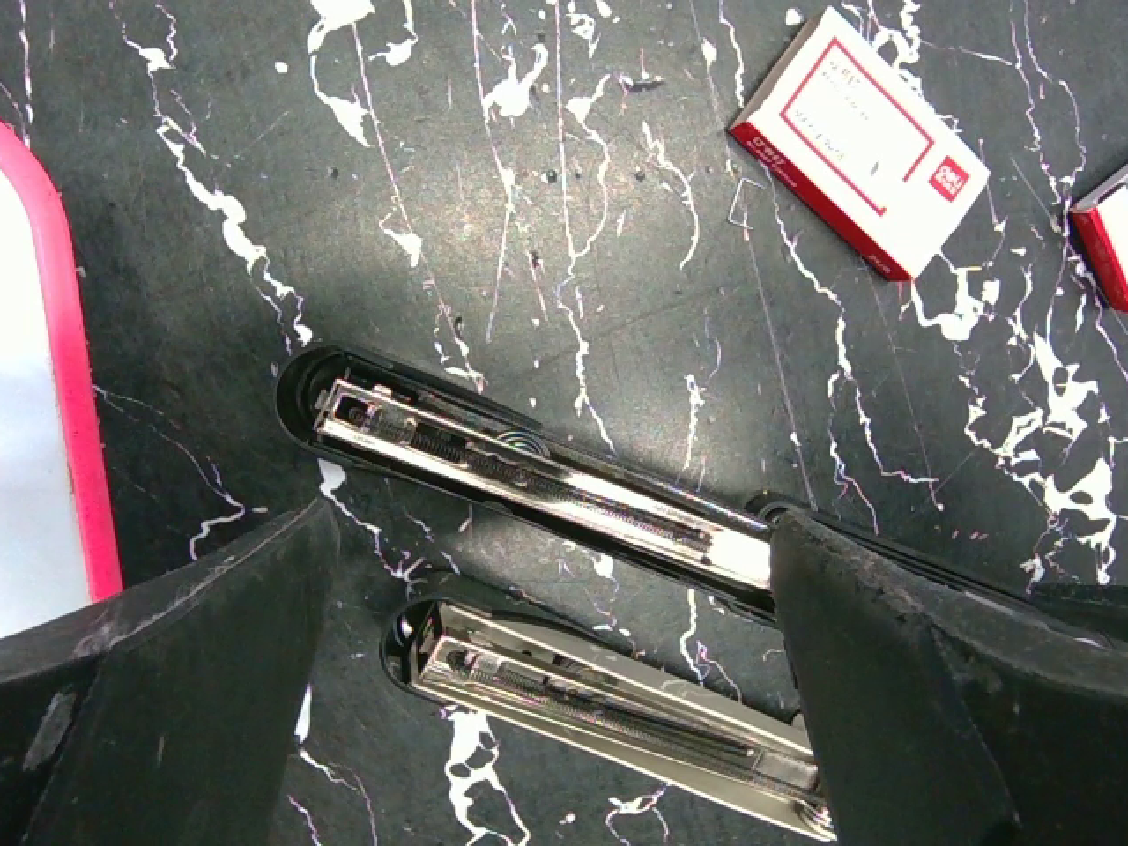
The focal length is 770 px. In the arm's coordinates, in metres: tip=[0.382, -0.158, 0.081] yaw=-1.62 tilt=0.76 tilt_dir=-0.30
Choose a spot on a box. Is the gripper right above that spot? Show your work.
Box: at (845, 133)
Going straight down, the gripper lands at: (507, 475)
Gap right in the picture ≈ 0.095 m
Gap up in the picture ≈ 0.090 m
Picture right, in the arm's axes = (cos(yaw), sin(yaw)) = (cos(-1.62), sin(-1.62)) = (-0.049, -0.999)
Picture up, in the arm's axes = (-sin(yaw), cos(yaw)) = (0.999, -0.049)
Move = gap right × picture right + gap up × picture up = 0.095 × (-0.049, -0.999) + 0.090 × (0.999, -0.049) = (0.085, -0.099) m
Goal = tip + move = (0.382, -0.158) + (0.085, -0.099) = (0.467, -0.257) m
Length of the move = √(0.085² + (-0.099)²) = 0.130 m
Lined up (within 0.02 m)? 0.130 ≥ 0.02, so no
